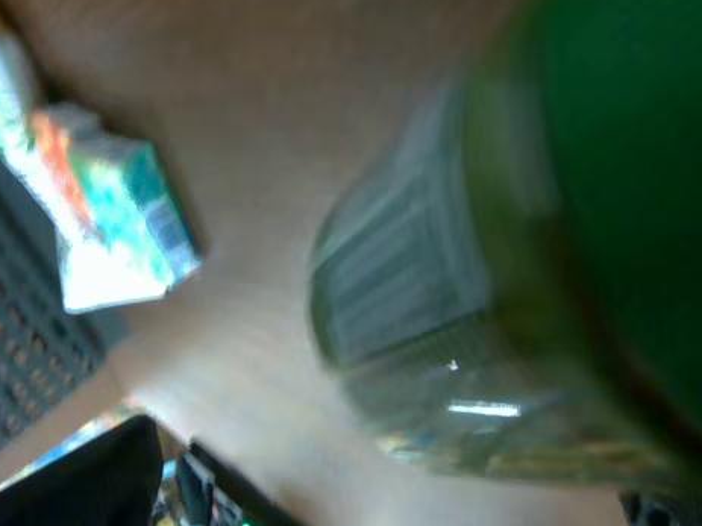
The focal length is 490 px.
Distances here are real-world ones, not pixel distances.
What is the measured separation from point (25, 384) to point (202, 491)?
243mm

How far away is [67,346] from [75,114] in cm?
37.2

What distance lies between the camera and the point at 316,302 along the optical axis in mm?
211

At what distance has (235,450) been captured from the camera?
0.555m

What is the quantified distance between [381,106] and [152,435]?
9.5cm

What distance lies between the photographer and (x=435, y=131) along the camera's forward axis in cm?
12.2

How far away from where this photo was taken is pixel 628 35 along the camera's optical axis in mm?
79

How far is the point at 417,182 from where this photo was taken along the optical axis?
0.132m

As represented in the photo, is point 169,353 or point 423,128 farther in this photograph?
point 169,353

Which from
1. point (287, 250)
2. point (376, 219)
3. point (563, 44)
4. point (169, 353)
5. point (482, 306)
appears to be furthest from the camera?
point (169, 353)

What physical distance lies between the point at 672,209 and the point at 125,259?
0.281m

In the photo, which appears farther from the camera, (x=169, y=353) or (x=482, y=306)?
(x=169, y=353)

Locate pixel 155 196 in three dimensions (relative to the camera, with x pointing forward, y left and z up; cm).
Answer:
(25.9, 10.0, 3.4)

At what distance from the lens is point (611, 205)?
8.8 cm

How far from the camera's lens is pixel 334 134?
15.3 centimetres

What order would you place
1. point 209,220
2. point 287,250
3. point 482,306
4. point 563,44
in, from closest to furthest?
point 563,44
point 482,306
point 287,250
point 209,220

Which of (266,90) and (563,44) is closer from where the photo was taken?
(563,44)

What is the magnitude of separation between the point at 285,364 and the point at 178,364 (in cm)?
26.8

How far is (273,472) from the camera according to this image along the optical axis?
1.571 ft

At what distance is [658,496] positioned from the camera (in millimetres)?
77

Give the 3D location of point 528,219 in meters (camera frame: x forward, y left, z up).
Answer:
(0.103, -0.038, 0.009)

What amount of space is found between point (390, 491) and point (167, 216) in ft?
0.661

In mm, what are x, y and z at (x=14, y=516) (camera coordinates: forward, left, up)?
(64, 42, -32)
